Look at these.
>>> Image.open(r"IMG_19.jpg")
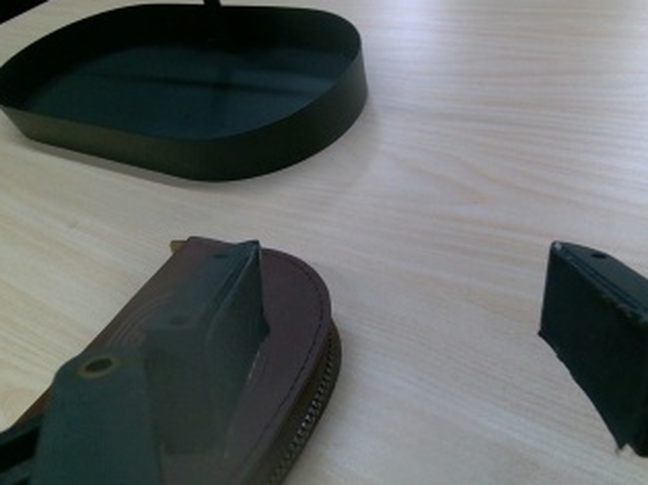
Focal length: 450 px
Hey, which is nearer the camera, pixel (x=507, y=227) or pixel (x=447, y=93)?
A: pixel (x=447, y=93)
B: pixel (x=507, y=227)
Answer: B
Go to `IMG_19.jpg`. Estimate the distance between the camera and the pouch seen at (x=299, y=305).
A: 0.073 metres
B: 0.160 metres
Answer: B
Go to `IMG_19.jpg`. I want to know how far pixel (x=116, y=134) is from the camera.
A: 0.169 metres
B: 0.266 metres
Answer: B
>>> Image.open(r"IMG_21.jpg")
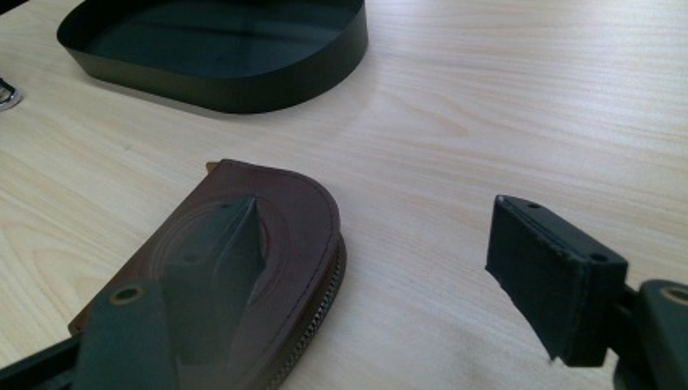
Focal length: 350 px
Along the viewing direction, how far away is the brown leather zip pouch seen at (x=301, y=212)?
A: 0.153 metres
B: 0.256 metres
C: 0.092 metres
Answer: A
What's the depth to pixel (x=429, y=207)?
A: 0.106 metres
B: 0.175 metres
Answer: B
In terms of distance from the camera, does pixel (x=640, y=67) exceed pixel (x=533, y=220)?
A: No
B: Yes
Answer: B
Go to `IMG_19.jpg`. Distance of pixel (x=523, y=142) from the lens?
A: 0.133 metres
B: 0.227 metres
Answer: B
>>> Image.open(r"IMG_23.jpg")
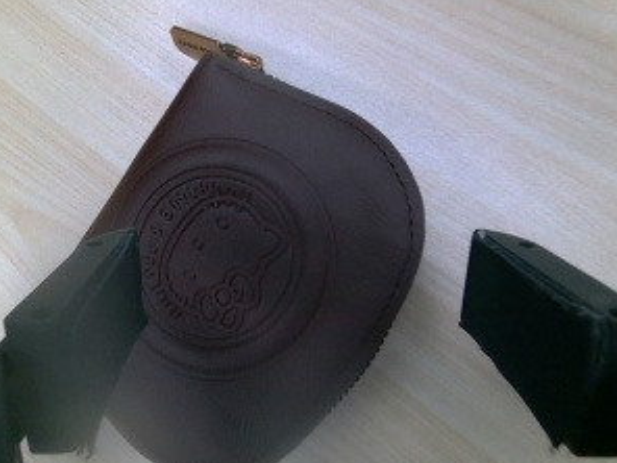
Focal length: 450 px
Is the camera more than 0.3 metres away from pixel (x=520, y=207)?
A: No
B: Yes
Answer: A
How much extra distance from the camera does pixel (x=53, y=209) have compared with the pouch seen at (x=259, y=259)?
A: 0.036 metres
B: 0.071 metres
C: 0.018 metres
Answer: A
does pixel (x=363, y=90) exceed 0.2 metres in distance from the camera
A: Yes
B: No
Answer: B
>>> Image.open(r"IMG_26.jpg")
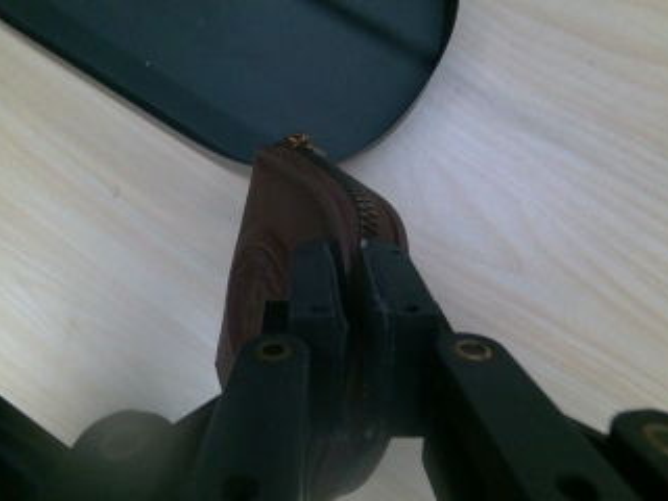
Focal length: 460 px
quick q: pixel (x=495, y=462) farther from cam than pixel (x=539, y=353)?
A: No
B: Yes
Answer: A
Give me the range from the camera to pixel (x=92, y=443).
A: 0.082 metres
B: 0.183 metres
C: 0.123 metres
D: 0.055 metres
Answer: D
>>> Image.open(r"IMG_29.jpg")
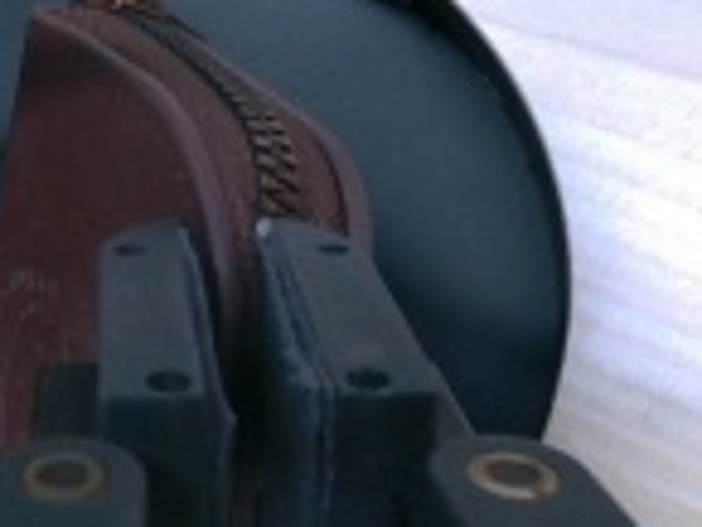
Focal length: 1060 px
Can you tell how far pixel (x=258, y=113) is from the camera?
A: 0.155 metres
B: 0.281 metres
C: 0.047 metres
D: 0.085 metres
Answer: A
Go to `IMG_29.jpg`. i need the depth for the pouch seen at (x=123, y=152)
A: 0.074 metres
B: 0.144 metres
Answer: B
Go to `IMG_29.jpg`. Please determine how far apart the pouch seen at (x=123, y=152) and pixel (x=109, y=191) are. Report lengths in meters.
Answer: 0.006 metres.
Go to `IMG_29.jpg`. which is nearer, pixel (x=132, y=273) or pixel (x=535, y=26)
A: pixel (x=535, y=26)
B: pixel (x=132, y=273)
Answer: B
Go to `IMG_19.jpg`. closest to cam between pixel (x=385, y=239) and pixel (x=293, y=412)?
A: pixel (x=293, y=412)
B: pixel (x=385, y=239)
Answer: A
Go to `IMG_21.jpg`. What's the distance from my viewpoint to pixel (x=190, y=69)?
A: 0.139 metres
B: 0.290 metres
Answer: B
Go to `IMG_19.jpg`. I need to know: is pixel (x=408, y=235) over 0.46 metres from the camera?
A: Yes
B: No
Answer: B
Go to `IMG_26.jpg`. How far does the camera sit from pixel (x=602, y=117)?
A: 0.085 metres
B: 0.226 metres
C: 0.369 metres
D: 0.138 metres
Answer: B
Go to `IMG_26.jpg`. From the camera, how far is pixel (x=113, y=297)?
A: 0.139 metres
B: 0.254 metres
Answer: B
